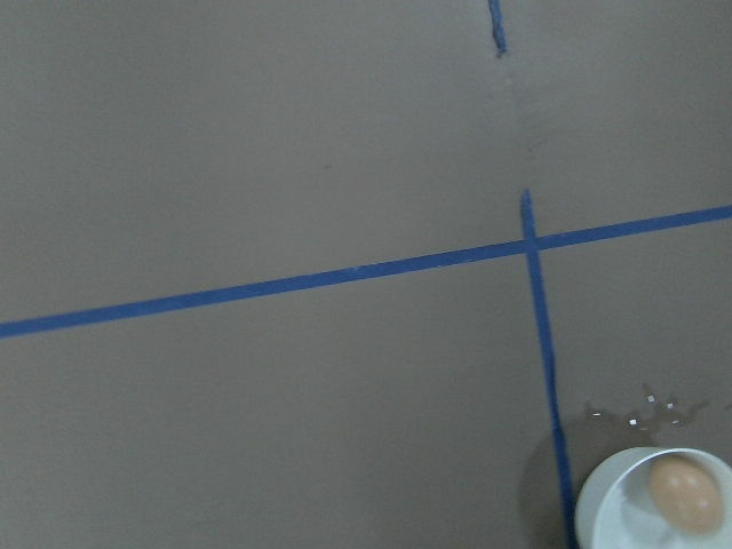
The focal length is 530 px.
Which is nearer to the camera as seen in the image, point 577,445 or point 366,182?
point 366,182

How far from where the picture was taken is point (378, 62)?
1.194 ft

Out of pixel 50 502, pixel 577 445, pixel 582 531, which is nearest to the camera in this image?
pixel 50 502

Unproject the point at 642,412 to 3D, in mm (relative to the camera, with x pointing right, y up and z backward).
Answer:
(207, -101, -398)

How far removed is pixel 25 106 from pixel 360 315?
0.25 metres

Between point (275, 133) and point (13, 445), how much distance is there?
0.828 ft

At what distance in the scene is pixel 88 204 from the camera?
0.33 meters

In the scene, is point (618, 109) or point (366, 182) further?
point (618, 109)

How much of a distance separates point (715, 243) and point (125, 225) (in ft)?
1.40

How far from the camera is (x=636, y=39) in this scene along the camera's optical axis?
39.9 centimetres

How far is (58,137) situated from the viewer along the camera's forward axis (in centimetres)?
32.8

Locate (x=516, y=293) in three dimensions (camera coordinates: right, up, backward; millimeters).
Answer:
(107, -11, -381)

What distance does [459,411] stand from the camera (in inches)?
14.70

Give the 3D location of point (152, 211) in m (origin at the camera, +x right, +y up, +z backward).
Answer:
(-0.136, 0.042, -0.337)

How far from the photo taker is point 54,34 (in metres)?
0.33

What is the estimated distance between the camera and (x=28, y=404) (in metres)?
0.32

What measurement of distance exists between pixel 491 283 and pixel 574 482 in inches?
6.27

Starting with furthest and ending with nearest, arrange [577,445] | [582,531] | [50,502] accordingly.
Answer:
1. [577,445]
2. [582,531]
3. [50,502]

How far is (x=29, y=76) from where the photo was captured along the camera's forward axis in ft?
1.07

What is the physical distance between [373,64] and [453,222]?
12.1cm

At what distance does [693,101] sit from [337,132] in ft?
0.91

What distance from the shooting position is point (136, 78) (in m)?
0.34

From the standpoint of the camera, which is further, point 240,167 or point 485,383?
point 485,383
